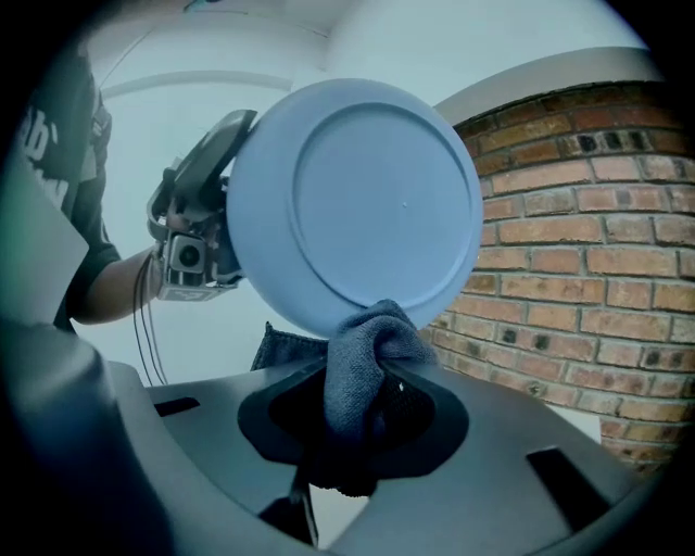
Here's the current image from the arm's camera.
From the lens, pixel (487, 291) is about 337 millimeters away.
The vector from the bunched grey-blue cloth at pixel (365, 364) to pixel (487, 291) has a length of 415 millimeters.
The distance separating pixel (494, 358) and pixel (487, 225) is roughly 337 millimeters.
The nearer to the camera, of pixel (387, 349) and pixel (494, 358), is pixel (387, 349).
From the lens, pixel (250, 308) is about 541 millimeters away.
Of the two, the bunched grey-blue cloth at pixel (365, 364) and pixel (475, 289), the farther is pixel (475, 289).
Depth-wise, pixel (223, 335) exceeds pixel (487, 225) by 161 millimeters.
